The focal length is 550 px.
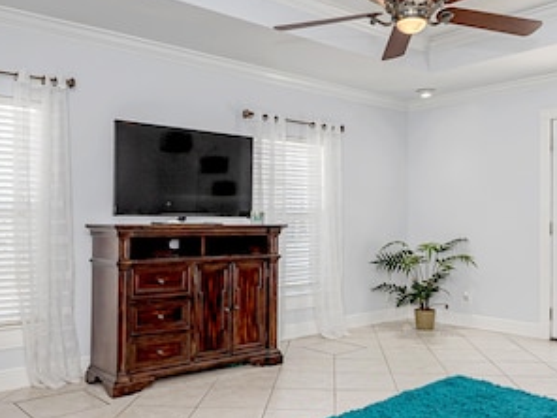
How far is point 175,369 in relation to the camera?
3764 mm

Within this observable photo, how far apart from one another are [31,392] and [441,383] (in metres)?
2.72

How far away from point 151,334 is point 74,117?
162 cm

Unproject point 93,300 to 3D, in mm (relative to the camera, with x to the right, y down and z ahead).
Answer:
(-1309, 662, 3944)

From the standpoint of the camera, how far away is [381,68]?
4.94 metres

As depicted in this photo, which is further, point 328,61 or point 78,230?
point 328,61

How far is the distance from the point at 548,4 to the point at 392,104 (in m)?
2.16

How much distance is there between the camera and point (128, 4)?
11.9 feet

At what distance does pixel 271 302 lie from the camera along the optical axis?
4.33 meters

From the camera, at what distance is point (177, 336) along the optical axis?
150 inches

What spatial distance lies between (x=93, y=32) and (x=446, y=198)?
3.77m

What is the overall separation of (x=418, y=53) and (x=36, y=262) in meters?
3.60

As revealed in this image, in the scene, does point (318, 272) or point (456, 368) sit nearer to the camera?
point (456, 368)

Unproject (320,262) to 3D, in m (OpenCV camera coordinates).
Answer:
(0.42, 0.53, 5.27)

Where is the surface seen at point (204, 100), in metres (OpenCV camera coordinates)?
(-0.60, -0.88, 4.70)

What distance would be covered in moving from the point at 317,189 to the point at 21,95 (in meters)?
2.64

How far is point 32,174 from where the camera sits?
12.3 ft

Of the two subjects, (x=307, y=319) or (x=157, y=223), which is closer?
(x=157, y=223)

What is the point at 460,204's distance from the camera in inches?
227

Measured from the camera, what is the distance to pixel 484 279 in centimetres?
551

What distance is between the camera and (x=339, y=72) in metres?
5.08
